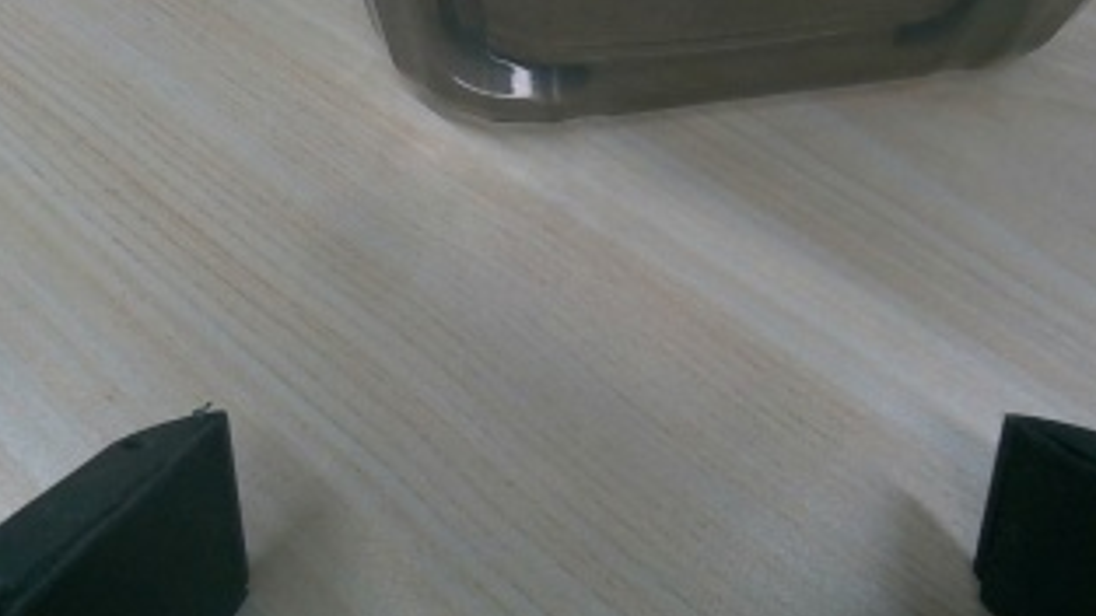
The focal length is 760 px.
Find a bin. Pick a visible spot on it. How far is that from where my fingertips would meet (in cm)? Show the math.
Where the fingertips would meet: pixel (601, 432), depth ~ 11.2 cm
Bin: pixel (712, 29), depth ~ 14.2 cm
Ahead = object depth - fingertip depth = 14.2 - 11.2 = 3.0 cm
Right of the fingertips ~ 2.3 cm
Down from the fingertips ~ -7.4 cm
Total distance = sqrt(ahead**2 + right**2 + down**2) = sqrt(3.0**2 + 2.3**2 + (-7.4)**2) = 8.3 cm
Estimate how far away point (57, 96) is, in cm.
13.6
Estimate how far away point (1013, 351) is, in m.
0.113
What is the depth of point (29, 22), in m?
0.145
